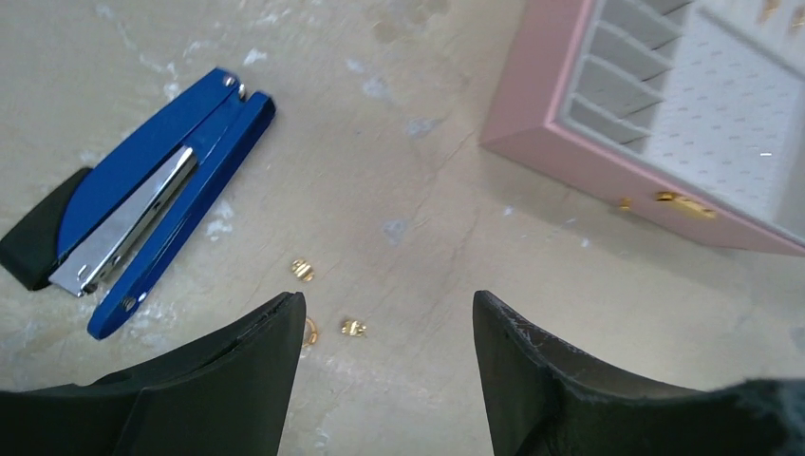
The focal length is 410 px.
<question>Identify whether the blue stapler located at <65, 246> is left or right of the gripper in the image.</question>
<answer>Left.</answer>
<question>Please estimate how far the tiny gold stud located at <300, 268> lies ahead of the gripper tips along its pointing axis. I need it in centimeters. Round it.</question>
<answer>7 cm.</answer>
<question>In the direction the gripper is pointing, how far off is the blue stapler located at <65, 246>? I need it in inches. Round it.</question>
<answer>2 in.</answer>
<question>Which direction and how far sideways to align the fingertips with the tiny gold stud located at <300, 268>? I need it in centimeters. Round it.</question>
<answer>Left: 6 cm.</answer>
